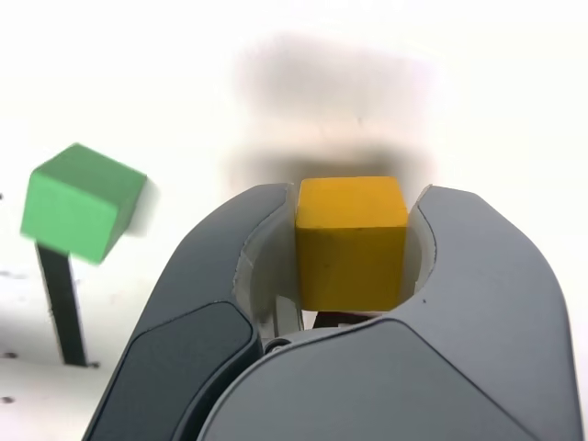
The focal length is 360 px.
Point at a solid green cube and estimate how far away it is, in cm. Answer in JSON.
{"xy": [83, 195], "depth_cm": 16.5}
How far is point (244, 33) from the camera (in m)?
0.17
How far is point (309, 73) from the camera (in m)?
0.17
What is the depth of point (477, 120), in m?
0.18
